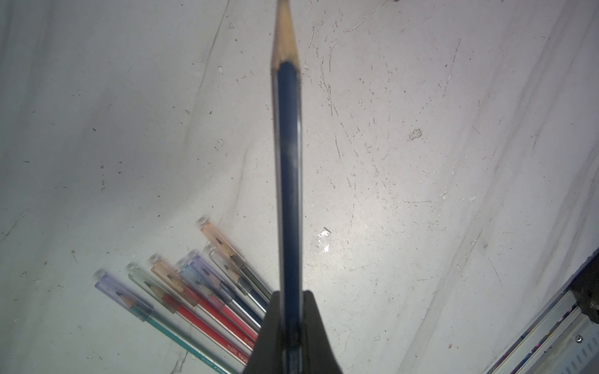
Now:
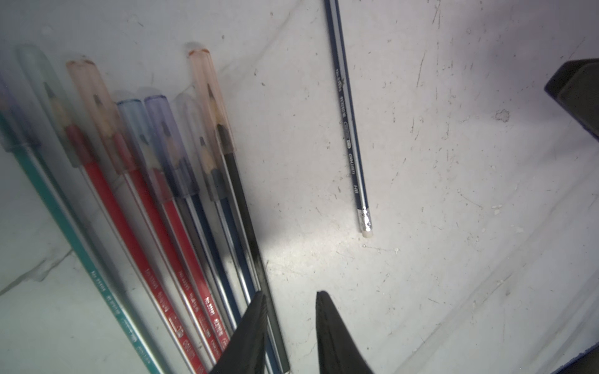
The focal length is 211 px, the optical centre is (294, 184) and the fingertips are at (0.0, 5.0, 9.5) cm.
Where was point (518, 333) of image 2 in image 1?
[511, 269]
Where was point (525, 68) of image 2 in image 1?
[417, 93]
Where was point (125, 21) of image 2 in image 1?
[164, 230]
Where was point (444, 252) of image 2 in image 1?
[414, 244]
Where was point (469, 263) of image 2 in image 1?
[439, 242]
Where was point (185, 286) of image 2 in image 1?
[250, 344]
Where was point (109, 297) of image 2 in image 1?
[215, 367]
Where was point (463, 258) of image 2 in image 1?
[432, 241]
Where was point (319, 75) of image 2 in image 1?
[273, 192]
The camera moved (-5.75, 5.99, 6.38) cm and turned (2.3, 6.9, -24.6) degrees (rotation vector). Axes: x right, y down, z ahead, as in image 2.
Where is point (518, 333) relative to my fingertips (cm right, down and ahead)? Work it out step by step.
Match in image 1: (511, 269)
Lens distortion: small
With the camera's turn undone = (511, 269) rotated by (-2.3, -6.9, 24.6) degrees = (419, 342)
Parallax in x = 419 - 518 = -99 px
Pixels from centre = 419 - 294 = 125 px
Depth = (focal length × move right - pixels from centre × move ahead) / parallax = (211 × (-5.75) - 125 × 6.38) / (-99) = (-1213.25 - 797.5) / (-99) = -2010.75 / (-99) = 20.3 cm
Right of the camera ≈ 21.6 cm
Down from the camera ≈ 13.5 cm
From the fingertips = (right, down, depth) - fingertips = (21.6, 13.5, 20.3) - (0.0, 5.0, 9.5) = (21.6, 8.5, 10.8) cm
Would the fingertips close on that exact spot? no
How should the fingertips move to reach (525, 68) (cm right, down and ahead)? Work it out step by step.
Match in image 1: (417, 93)
Lens distortion: small
With the camera's turn undone = (417, 93) rotated by (-2.3, -6.9, 24.6) degrees = (407, 158)
Parallax in x = 407 - 525 = -118 px
Pixels from centre = 407 - 294 = 113 px
Depth = (focal length × move right - pixels from centre × move ahead) / parallax = (211 × (-5.75) - 113 × 6.38) / (-118) = (-1213.25 - 720.94) / (-118) = -1934.19 / (-118) = 16.4 cm
Right of the camera ≈ 18.0 cm
Down from the camera ≈ -8.5 cm
From the fingertips = (right, down, depth) - fingertips = (18.0, -8.5, 16.4) - (0.0, 5.0, 9.5) = (18.0, -13.5, 6.9) cm
Would the fingertips close on that exact spot? no
